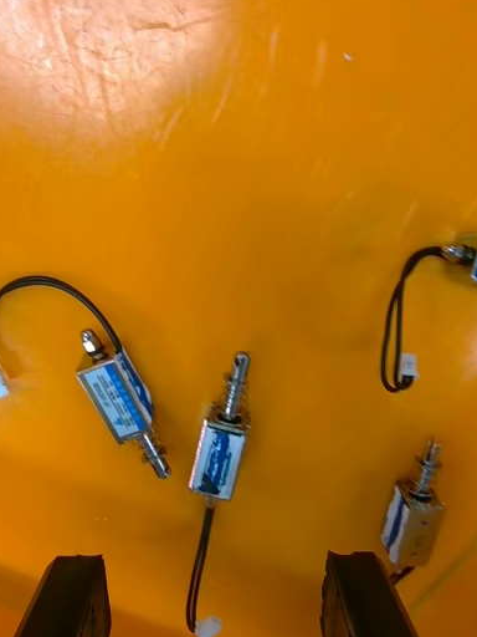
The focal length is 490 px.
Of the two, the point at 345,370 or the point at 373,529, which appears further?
the point at 373,529

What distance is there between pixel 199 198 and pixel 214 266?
0.022 meters

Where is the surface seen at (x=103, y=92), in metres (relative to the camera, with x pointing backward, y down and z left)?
(-0.139, -0.064, 0.038)

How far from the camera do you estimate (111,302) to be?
0.519 feet

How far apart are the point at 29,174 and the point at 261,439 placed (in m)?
0.118

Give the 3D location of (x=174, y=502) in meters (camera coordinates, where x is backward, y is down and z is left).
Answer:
(-0.185, 0.071, 0.025)

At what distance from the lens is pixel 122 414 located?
0.157 metres

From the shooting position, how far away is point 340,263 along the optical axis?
16.0 cm

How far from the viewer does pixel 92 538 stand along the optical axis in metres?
0.188

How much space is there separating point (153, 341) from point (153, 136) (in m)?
0.064

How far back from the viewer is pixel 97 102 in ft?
0.458

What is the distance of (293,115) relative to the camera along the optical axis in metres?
0.145

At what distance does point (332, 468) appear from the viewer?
0.185 meters

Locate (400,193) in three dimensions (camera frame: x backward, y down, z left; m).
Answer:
(-0.155, -0.039, -0.050)

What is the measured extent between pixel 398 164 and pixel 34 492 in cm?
17.1

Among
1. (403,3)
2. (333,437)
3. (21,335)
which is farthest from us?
(333,437)

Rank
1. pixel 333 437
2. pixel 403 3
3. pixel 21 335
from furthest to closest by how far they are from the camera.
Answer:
pixel 333 437
pixel 21 335
pixel 403 3

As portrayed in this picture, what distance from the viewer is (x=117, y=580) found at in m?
0.196

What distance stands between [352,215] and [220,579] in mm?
154

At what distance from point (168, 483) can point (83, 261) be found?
88 mm

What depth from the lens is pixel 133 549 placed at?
191 mm

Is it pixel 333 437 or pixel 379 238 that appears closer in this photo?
pixel 379 238

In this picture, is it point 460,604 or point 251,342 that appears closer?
point 251,342
